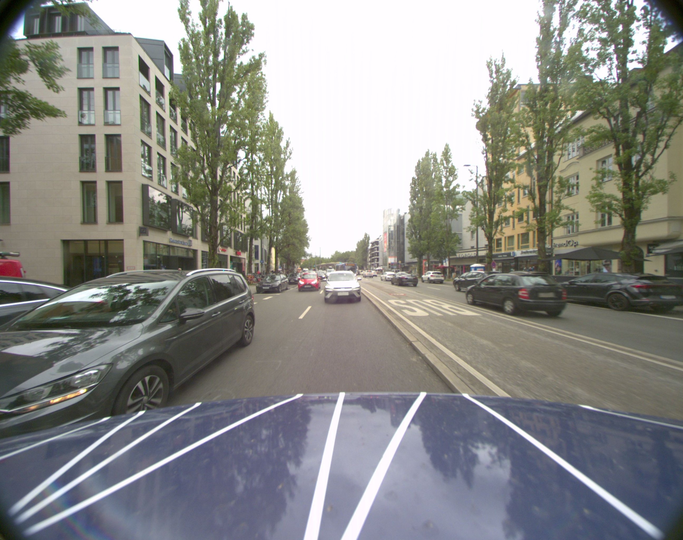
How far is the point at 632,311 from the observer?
10177 mm

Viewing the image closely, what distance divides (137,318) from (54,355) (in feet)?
5.68

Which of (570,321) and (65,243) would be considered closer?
(570,321)

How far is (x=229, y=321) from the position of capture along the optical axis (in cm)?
427

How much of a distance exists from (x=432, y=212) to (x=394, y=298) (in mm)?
37360

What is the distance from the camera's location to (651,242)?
17.4 metres

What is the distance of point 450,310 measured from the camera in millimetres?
9152

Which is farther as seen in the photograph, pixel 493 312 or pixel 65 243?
pixel 65 243

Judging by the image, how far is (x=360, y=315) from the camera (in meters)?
8.88

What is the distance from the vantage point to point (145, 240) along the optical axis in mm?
18612

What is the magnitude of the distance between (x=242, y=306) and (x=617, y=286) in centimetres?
1361

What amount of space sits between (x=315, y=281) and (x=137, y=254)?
13.2 meters

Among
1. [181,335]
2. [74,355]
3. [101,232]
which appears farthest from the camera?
[101,232]

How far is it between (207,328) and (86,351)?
1325 millimetres

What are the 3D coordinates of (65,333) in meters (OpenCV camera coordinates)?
(-3.07, 0.67, 2.65)

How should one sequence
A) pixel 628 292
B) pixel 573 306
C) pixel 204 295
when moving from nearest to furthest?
pixel 204 295, pixel 573 306, pixel 628 292

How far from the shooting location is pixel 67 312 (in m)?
3.04

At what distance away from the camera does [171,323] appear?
2.96 m

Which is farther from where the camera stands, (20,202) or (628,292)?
(20,202)

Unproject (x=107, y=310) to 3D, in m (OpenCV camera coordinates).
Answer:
(-3.60, 0.57, 3.67)

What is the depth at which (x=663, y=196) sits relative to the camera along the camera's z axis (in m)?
13.3

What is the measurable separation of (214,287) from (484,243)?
5379 centimetres

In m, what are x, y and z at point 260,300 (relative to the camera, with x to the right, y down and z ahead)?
(-4.90, 1.66, 14.34)
